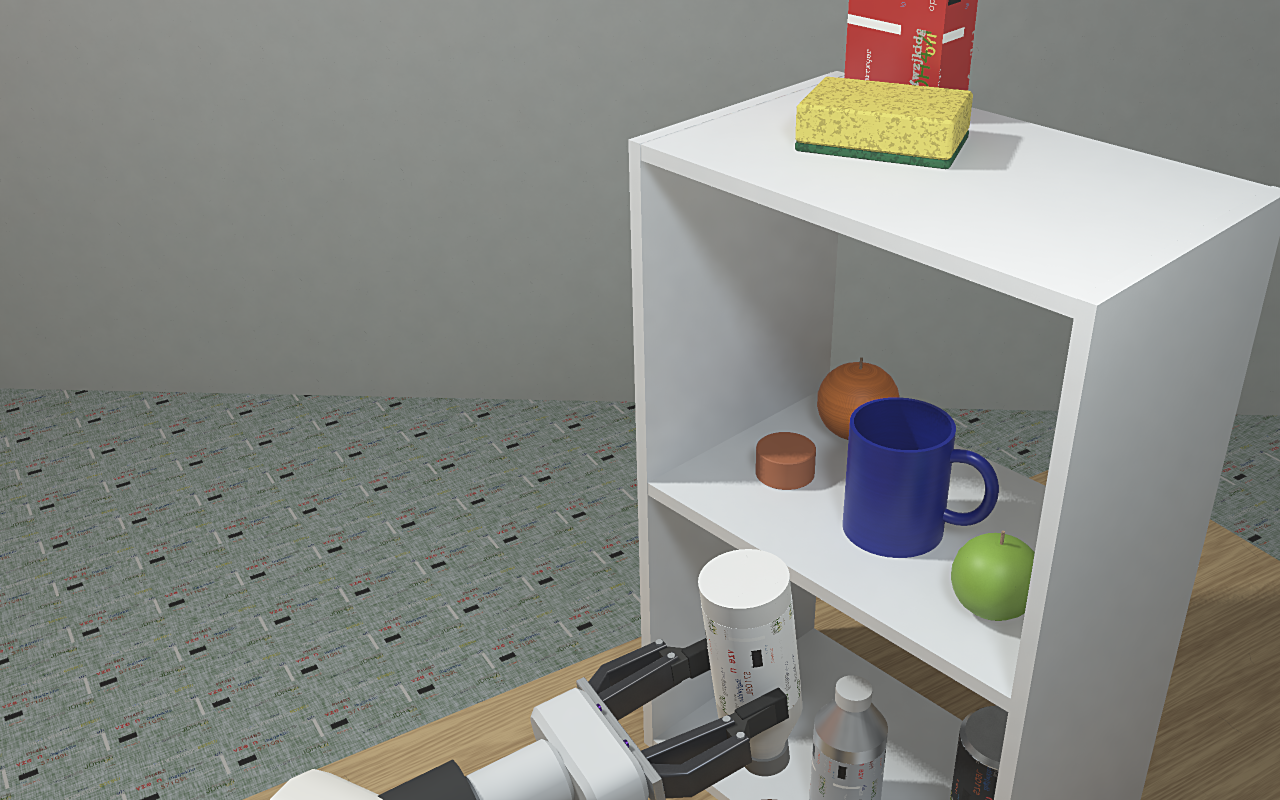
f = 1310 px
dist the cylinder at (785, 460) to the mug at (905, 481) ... 13.0cm
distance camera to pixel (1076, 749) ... 94.6cm
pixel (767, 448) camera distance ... 107.1cm
